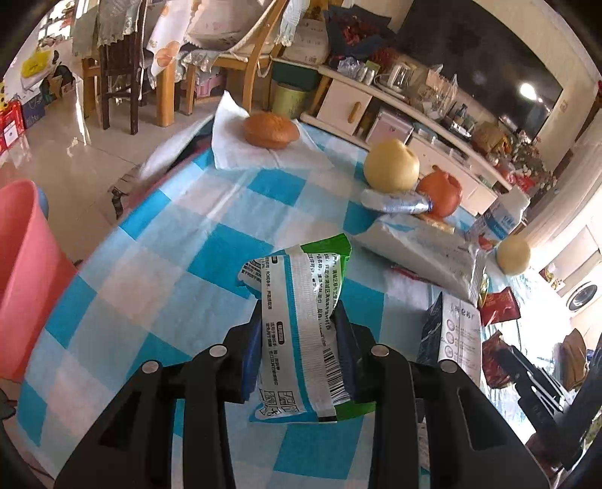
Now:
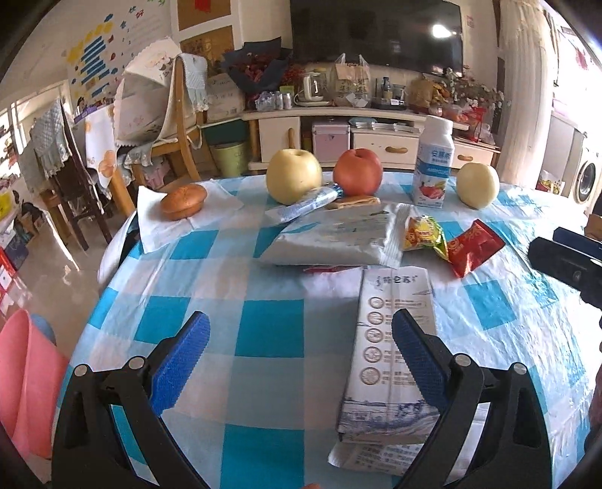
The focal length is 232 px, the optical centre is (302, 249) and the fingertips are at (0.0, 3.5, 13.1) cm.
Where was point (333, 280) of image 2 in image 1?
[407, 285]
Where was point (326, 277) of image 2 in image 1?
[402, 280]
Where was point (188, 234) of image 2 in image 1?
[271, 170]
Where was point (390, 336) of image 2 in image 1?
[456, 355]
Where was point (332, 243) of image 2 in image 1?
[433, 261]
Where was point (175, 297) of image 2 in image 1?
[252, 238]
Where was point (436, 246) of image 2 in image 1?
[481, 294]
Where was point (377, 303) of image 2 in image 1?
[451, 326]
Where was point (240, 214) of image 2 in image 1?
[329, 175]
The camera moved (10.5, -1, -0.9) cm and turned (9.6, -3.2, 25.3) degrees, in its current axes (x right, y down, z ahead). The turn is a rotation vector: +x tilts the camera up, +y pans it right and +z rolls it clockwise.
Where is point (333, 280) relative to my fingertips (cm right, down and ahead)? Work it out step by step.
In image 1: (407, 285)
Lens distortion: too large to triangulate
Estimated depth ≈ 21.8 cm
Right of the camera = (x − centre x) × depth ÷ focal length = (333 − 302) × 21.8 ÷ 232 = 2.9 cm
Down from the camera = (y − centre y) × depth ÷ focal length = (280 − 249) × 21.8 ÷ 232 = 2.9 cm
From the fingertips = (right, down, depth) − fingertips = (2.9, 2.9, 21.8) − (0.0, 3.5, 13.1) = (2.9, -0.6, 8.7) cm
Would the fingertips close on that exact spot? no
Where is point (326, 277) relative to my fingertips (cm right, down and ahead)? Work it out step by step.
In image 1: (402, 280)
Lens distortion: too large to triangulate
Estimated depth ≈ 22.1 cm
Right of the camera = (x − centre x) × depth ÷ focal length = (326 − 302) × 22.1 ÷ 232 = 2.3 cm
Down from the camera = (y − centre y) × depth ÷ focal length = (277 − 249) × 22.1 ÷ 232 = 2.7 cm
From the fingertips = (right, down, depth) − fingertips = (2.3, 2.7, 22.1) − (0.0, 3.5, 13.1) = (2.3, -0.8, 9.0) cm
Would the fingertips close on that exact spot? no
